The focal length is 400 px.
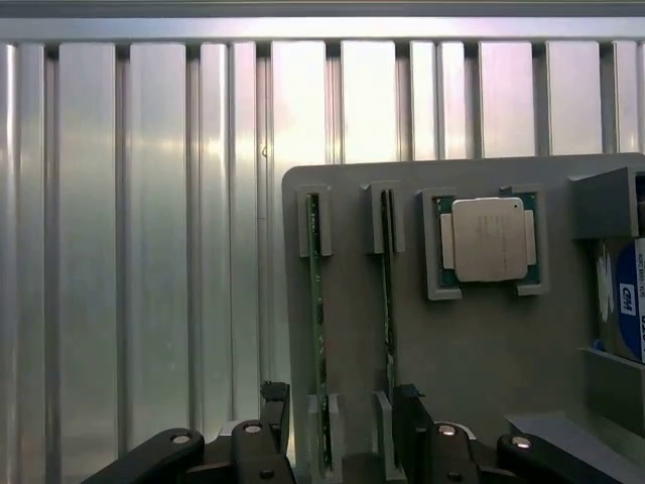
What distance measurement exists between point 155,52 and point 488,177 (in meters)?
0.199

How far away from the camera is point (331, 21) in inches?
8.86

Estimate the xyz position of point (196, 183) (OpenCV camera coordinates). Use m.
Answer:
(-0.070, -0.036, 0.221)

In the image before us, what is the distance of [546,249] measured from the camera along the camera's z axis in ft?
0.676

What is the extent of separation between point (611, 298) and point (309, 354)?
15.9 centimetres

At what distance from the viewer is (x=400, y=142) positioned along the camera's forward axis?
0.225m

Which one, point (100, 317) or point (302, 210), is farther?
point (100, 317)

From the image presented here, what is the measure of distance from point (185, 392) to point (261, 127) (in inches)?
6.03

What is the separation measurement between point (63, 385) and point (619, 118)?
1.145ft

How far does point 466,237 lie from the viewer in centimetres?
20.3

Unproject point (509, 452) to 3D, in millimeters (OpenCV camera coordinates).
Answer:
(44, 48, 91)

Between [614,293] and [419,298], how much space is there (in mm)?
97

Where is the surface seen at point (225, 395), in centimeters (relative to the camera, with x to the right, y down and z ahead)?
(-5.3, 8.2, 21.8)

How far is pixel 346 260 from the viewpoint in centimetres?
21.5

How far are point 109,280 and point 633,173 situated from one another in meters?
0.269

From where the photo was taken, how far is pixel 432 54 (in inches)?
8.93

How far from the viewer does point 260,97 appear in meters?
0.225

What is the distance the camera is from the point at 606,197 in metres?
0.195

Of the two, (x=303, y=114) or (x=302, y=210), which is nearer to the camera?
(x=302, y=210)

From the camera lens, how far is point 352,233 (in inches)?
8.49
